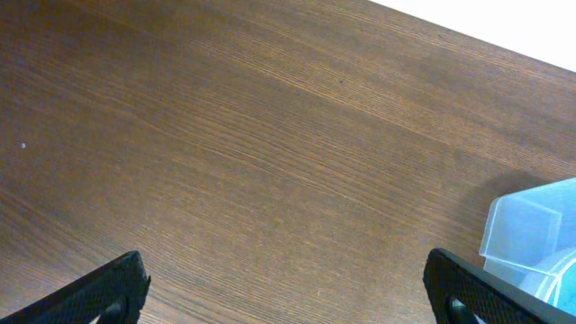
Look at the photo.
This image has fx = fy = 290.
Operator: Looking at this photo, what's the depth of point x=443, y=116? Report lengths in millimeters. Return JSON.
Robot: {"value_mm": 340}
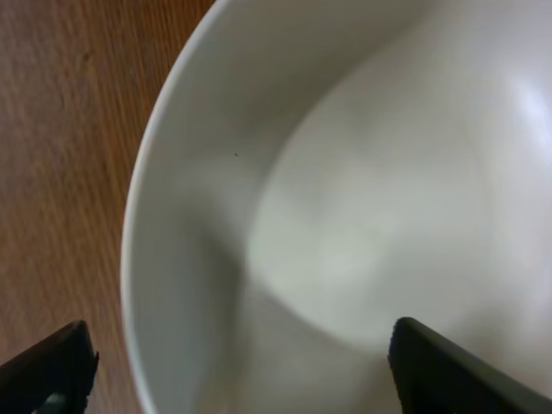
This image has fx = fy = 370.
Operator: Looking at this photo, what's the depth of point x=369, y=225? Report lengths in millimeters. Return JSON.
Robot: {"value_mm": 157}
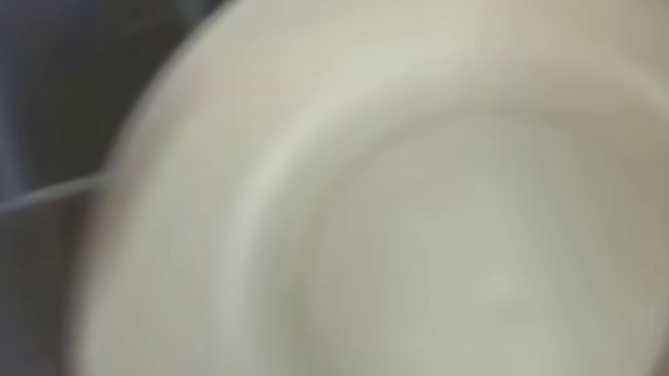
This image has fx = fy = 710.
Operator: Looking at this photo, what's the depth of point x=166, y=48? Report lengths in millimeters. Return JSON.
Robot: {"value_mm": 235}
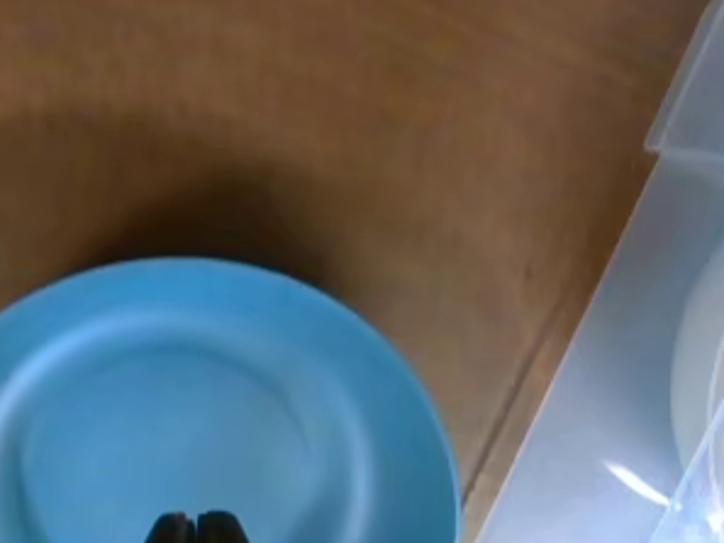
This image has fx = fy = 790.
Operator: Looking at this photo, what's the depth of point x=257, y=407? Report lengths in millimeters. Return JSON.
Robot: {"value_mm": 309}
